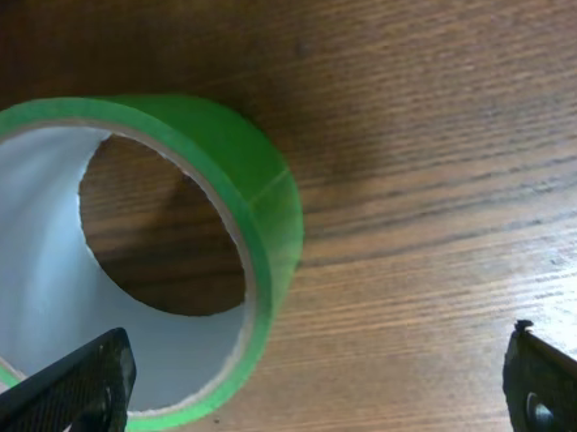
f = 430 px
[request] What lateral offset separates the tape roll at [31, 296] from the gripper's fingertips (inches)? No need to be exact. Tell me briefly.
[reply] Something like 3 inches left.
